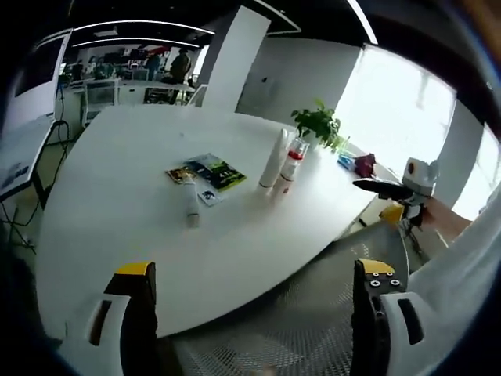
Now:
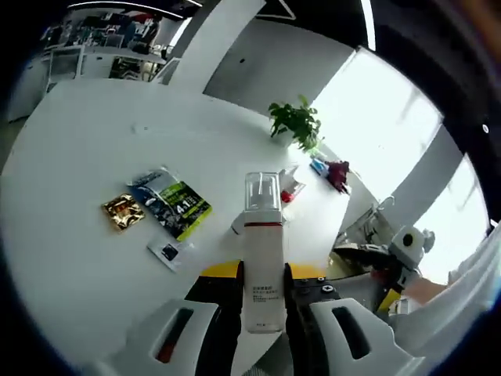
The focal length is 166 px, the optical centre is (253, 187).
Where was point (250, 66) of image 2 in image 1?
[273, 85]
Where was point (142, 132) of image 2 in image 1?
[186, 137]
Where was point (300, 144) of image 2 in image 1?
[325, 143]
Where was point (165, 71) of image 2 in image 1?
[196, 97]
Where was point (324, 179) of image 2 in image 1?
[352, 173]
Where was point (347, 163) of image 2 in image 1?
[372, 155]
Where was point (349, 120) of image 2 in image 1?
[372, 118]
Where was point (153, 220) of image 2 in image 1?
[202, 180]
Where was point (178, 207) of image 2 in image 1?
[221, 174]
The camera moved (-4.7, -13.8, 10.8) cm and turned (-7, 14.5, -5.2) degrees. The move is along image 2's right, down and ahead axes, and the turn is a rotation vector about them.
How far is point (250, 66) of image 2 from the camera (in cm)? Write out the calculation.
In image 1: (273, 85)
Lens distortion: too large to triangulate
Estimated depth ≈ 257.1 cm
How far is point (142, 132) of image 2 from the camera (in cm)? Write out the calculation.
In image 1: (186, 137)
Lens distortion: too large to triangulate
Estimated depth ≈ 37.7 cm
